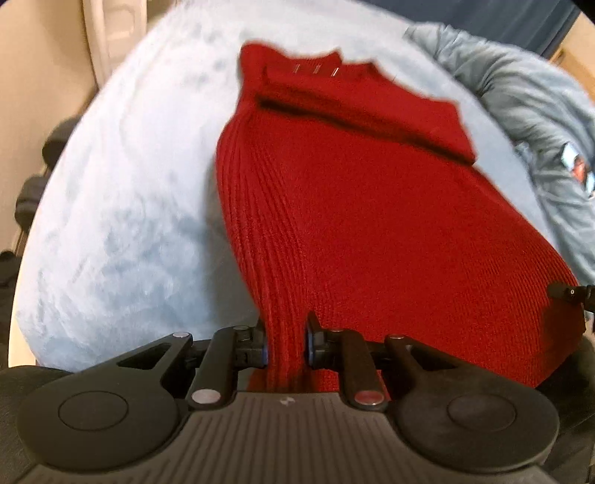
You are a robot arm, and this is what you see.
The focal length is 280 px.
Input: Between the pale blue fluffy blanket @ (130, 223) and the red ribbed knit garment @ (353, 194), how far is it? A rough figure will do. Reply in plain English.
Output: The 3D distance between the red ribbed knit garment @ (353, 194) and the pale blue fluffy blanket @ (130, 223) comes to 0.23m.
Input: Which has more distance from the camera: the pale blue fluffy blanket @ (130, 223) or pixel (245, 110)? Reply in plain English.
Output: Of the pair pixel (245, 110) and the pale blue fluffy blanket @ (130, 223), the one farther out is pixel (245, 110).
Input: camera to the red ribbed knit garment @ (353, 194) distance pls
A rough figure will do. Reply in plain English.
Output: Judging by eye, the red ribbed knit garment @ (353, 194) is 0.29m from the camera.
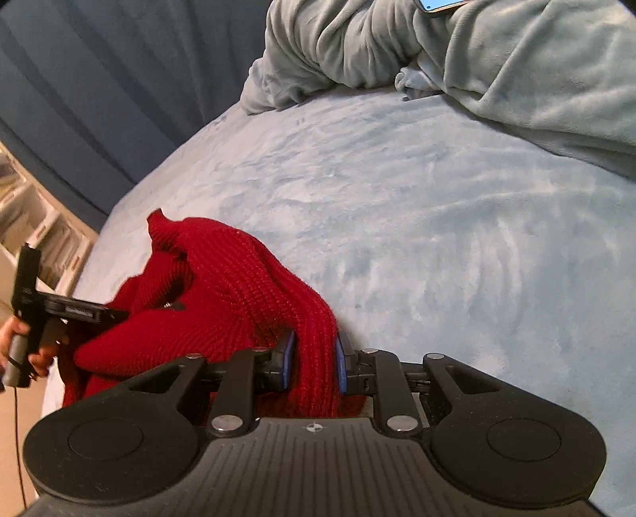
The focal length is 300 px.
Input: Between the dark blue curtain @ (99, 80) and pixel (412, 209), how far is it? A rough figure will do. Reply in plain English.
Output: The 3D distance between pixel (412, 209) and the dark blue curtain @ (99, 80) comes to 1.35m.
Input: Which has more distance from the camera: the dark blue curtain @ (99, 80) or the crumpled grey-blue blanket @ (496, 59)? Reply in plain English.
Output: Of the pair the crumpled grey-blue blanket @ (496, 59) and the dark blue curtain @ (99, 80), the one farther out is the dark blue curtain.
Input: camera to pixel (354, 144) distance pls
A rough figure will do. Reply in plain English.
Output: Judging by eye, pixel (354, 144) is 0.37m from the camera.
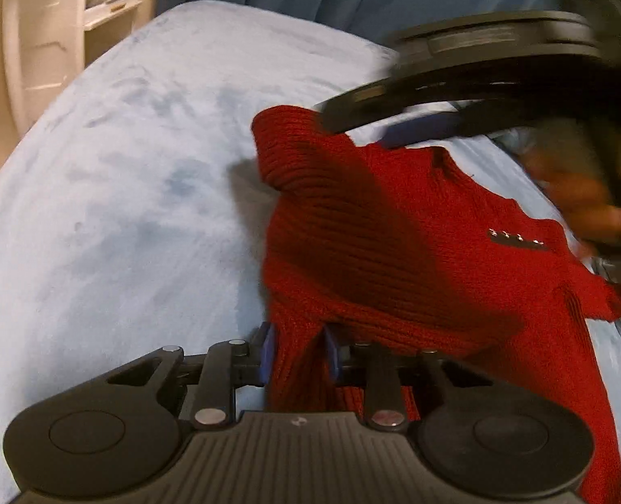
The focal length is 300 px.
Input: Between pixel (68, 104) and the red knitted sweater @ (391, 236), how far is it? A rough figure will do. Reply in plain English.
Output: The 3D distance between the red knitted sweater @ (391, 236) and pixel (68, 104) comes to 0.34m.
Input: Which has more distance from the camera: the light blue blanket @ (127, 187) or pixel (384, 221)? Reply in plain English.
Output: Of the pair pixel (384, 221) and the light blue blanket @ (127, 187), the one farther out is the light blue blanket @ (127, 187).
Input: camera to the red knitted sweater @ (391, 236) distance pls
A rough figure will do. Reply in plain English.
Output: Judging by eye, the red knitted sweater @ (391, 236) is 0.15m from the camera.
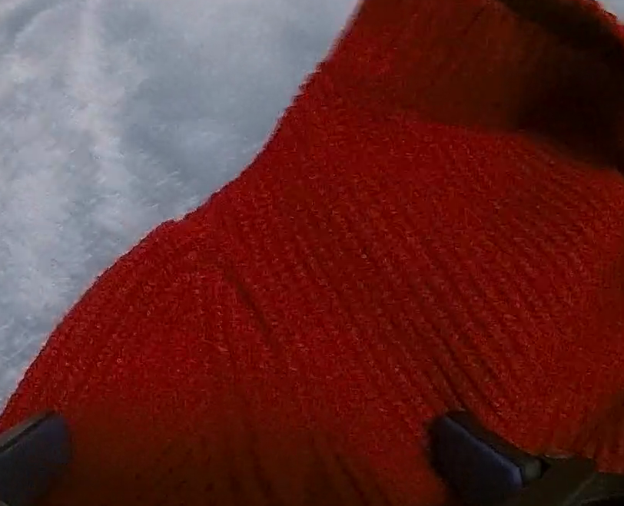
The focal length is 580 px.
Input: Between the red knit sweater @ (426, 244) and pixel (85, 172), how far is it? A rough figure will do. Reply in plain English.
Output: The 3D distance between pixel (85, 172) and the red knit sweater @ (426, 244) comes to 0.12m.
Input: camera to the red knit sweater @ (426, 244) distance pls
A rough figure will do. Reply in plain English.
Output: Judging by eye, the red knit sweater @ (426, 244) is 0.15m from the camera.
